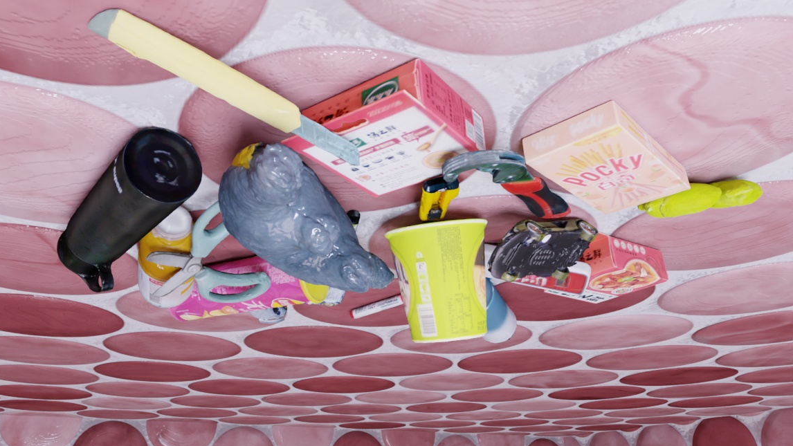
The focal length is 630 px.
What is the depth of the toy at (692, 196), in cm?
62.3
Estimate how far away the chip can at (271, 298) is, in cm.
81.1
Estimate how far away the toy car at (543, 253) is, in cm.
68.3
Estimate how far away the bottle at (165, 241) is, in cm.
71.8
